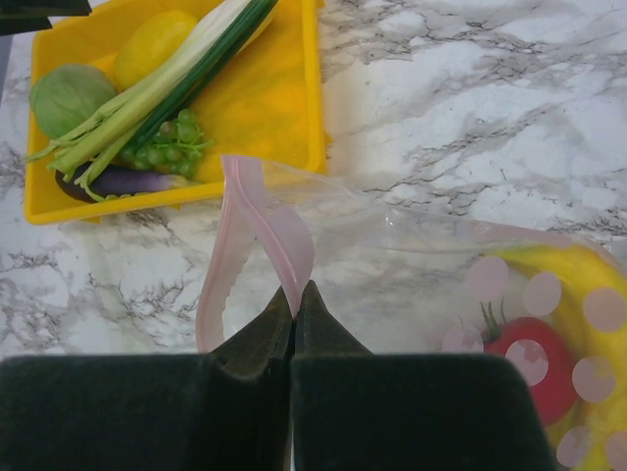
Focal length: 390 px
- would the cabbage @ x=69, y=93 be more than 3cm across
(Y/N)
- Y.
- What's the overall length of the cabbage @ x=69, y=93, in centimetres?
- Around 8.9cm long.
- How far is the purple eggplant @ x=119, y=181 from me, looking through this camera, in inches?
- The camera is 16.6in from the purple eggplant @ x=119, y=181.
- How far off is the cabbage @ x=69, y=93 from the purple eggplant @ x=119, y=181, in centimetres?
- That's roughly 10.7cm.
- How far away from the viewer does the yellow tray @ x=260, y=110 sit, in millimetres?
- Depth: 418mm.
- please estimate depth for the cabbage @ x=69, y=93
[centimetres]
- Its depth is about 41.2cm.
